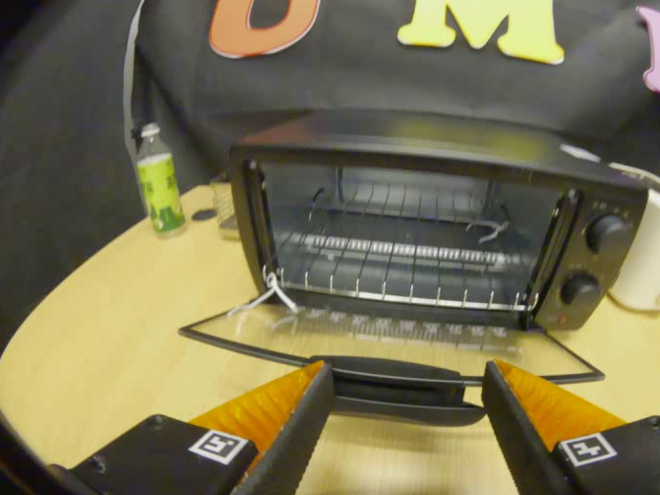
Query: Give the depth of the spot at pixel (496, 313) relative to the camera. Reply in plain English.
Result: The spot at pixel (496, 313) lies at roughly 253mm from the camera.
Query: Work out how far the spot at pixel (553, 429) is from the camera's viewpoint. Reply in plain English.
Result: From the viewpoint of this photo, the spot at pixel (553, 429) is 66mm away.
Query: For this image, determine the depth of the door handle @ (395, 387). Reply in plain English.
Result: The camera is separated from the door handle @ (395, 387) by 141mm.
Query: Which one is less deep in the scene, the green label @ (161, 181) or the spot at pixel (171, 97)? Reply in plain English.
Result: Weighing the green label @ (161, 181) against the spot at pixel (171, 97) for camera distance, the nearer is the green label @ (161, 181).
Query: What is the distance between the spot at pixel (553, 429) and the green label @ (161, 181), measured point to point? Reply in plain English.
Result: The Euclidean distance from the spot at pixel (553, 429) to the green label @ (161, 181) measures 517mm.
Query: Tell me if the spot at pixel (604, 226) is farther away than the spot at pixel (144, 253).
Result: Nope.
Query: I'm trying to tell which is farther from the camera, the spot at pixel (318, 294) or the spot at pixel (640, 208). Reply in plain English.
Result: Of the spot at pixel (318, 294) and the spot at pixel (640, 208), the one farther from the camera is the spot at pixel (318, 294).
